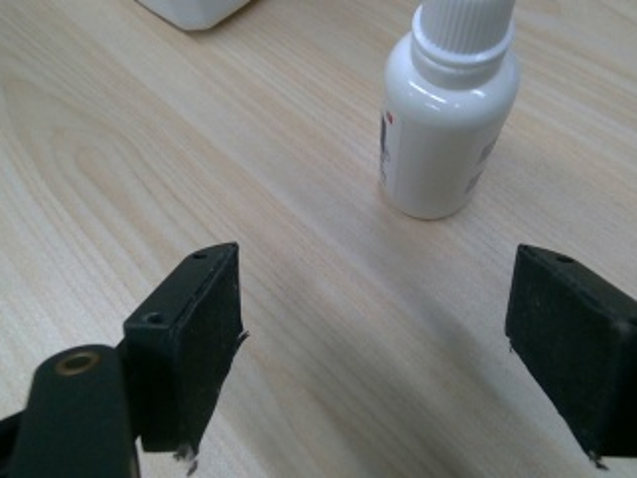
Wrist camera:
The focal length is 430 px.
[request] Work out which of the small white dropper bottle and the spot at (166, 188) is closer to the camera. Format: JSON
[reply] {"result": "small white dropper bottle"}
[request] Checking: how far is the spot at (126, 120) from the spot at (552, 66), in metres? Format: JSON
[reply] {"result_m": 0.160}
[request] I'd like the distance from the camera to the spot at (460, 136). (in metres) Format: JSON
[reply] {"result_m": 0.098}
